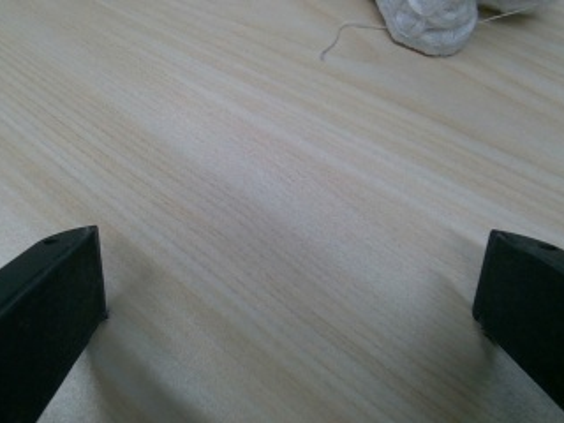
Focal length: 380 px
Q1. nearer the camera? the surface at <430, 124> or the surface at <274, 281>
A1. surface at <274, 281>

Q2. Looking at this photo, what's the depth of the surface at <504, 374>? Report lengths in inches. Leave out the unit.
A2. 3.6

Q3. Need depth of the surface at <99, 272> from the camera. Report lengths in inches. Leave out the unit.
A3. 3.0

Q4. In terms of distance from the camera, does the surface at <180, 182> exceed the surface at <81, 240>? Answer yes or no.
A4. yes

